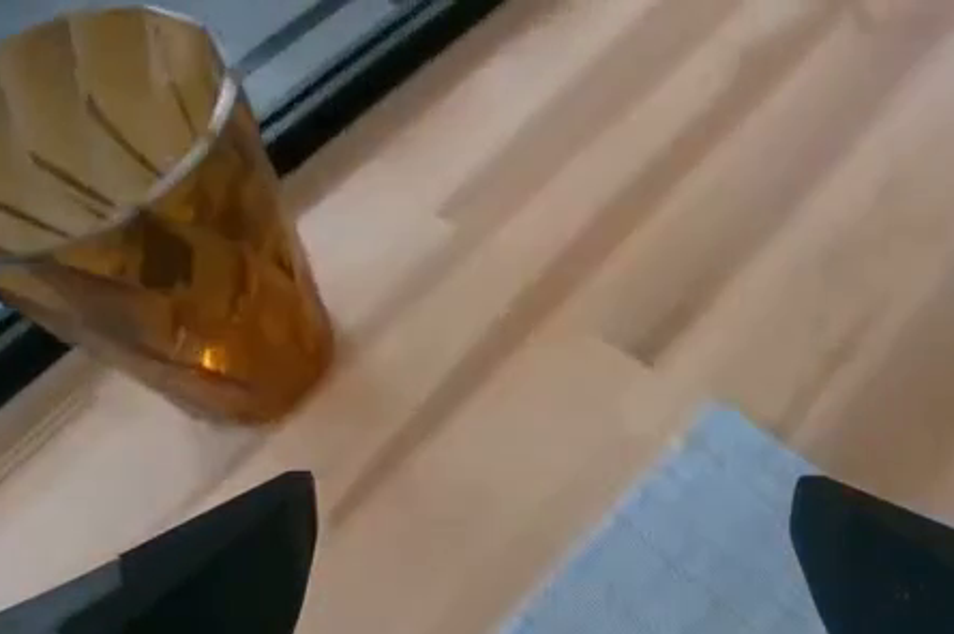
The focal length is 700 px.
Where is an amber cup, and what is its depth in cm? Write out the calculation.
Position in the image: (78, 174)
Edge pixels: (60, 334), (222, 59)
Size in the image = √((222 - 60)² + (334 - 59)²) = 319 px
Actual size ≈ 8.7 cm
Distance from the camera = focal length × actual size / size in the image = 700 × 8.7 / 319 = 19.1 cm
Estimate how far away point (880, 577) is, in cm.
8.6
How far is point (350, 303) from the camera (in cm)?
27.9
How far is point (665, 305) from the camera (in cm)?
26.2
